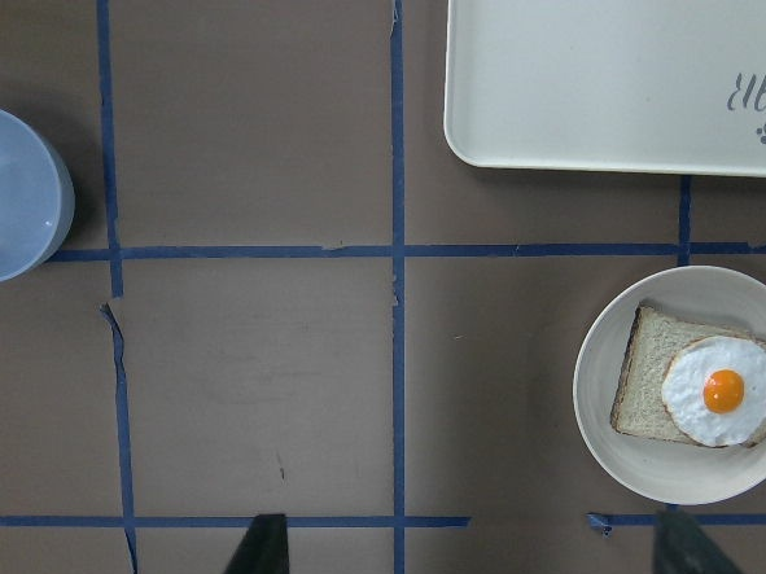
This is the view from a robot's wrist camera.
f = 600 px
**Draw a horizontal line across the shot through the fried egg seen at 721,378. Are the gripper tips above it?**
No.

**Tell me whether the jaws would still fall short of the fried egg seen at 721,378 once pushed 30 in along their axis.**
no

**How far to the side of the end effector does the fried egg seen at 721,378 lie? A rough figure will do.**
Should be 9 in right.

